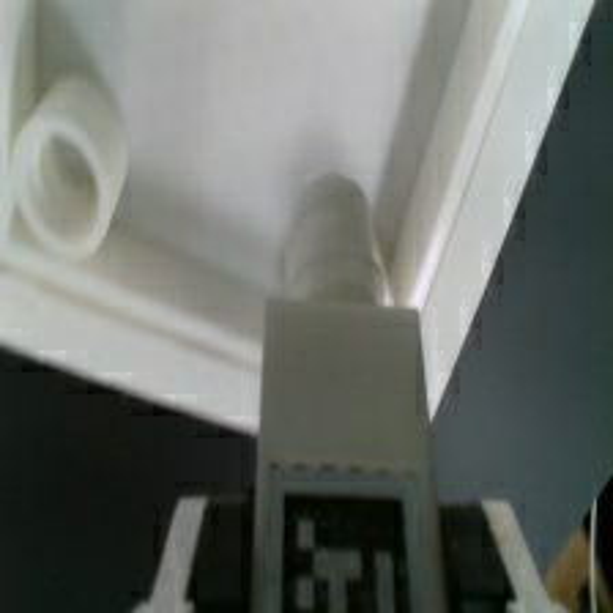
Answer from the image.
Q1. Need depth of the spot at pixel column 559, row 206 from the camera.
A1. Roughly 20.2 centimeters.

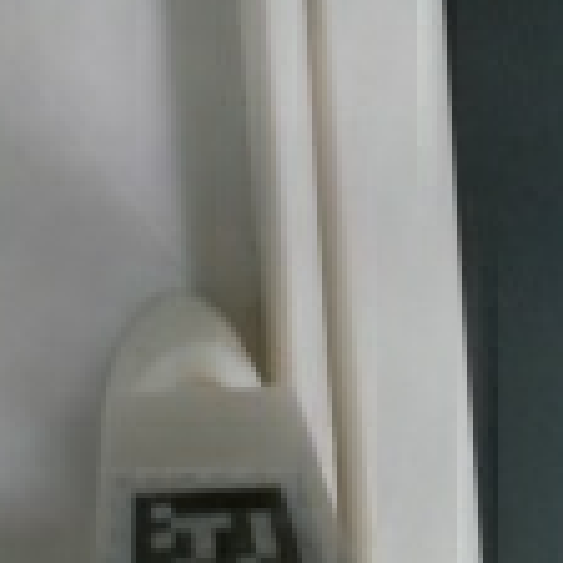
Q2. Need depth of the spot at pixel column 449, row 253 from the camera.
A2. Roughly 14.4 centimeters.

